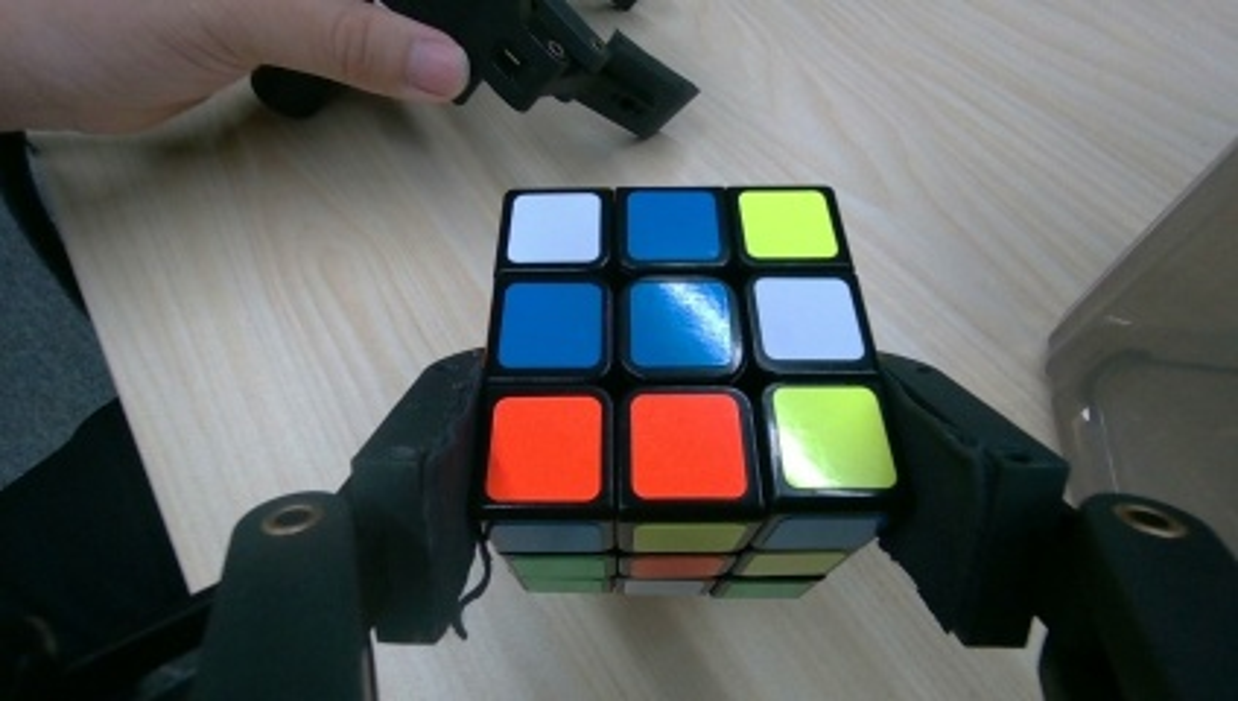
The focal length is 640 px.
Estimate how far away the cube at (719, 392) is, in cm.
8.8
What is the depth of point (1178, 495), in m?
0.170
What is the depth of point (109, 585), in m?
0.266
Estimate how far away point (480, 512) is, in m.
0.080
